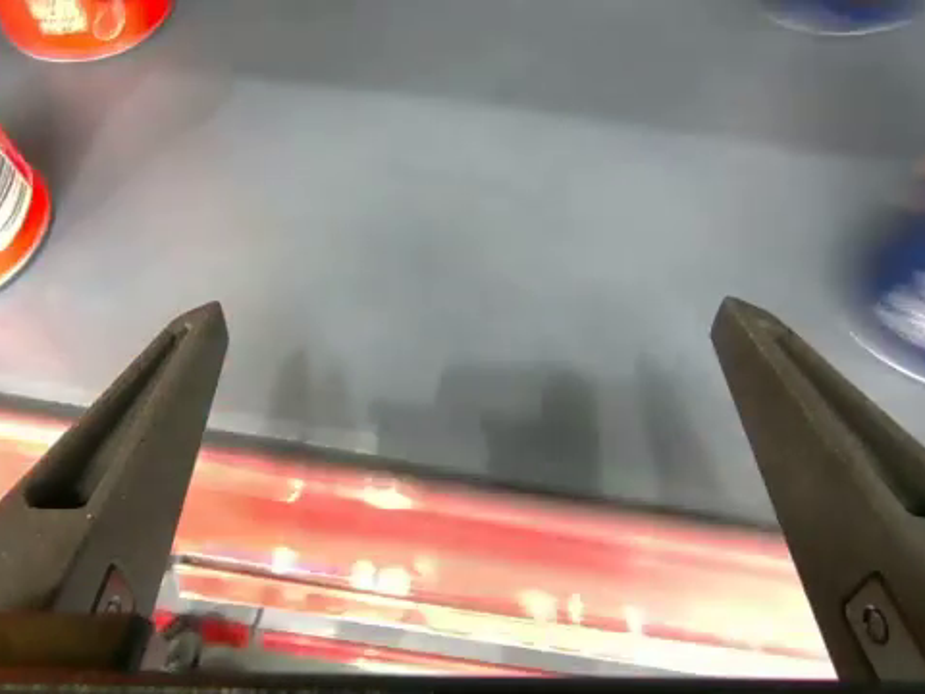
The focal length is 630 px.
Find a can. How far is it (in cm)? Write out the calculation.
Location: (64, 29)
Endpoints: (4, 30), (153, 30)
Size in pixels = 153 − 4 = 149 px
Actual size ≈ 5.7 cm
Distance = focal length × actual size / size in pixels = 630 × 5.7 / 149 = 24.1 cm
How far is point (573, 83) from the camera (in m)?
0.253
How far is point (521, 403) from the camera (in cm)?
18.8
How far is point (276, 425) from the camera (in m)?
0.183
